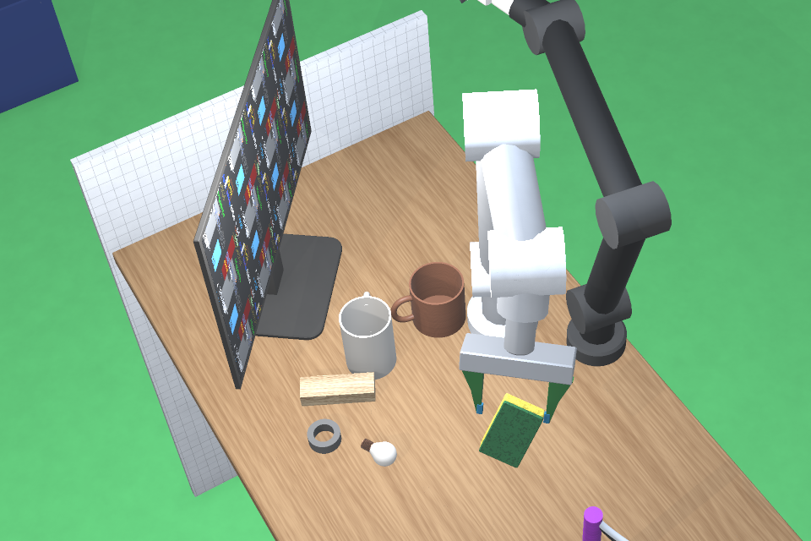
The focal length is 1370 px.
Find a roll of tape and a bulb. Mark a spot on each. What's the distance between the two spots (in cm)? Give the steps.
Roll of tape: at (325, 445), depth ≈ 209.6 cm
Bulb: at (380, 451), depth ≈ 206.2 cm
Difference in the image plane ≈ 8.5 cm
Depth difference = 209.6 − 206.2 = 3.4 cm
Total distance = √(difference in the image plane² + depth difference²) = √(8.5² + 3.4²) = 9.2 cm
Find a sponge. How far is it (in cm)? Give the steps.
Location: (512, 430)
Opposite edges: (491, 420), (531, 440)
Size in the image = √((531 − 491)² + (440 − 420)²) = 45 px
Physical size ≈ 6.1 cm
Distance from the camera = focal length × physical size / size in the image = 1370 × 6.1 / 45 = 185.7 cm
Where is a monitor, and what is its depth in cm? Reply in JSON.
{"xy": [263, 210], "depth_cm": 213.3}
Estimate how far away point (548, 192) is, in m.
3.55
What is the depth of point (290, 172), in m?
2.29
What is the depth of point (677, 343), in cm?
321.5
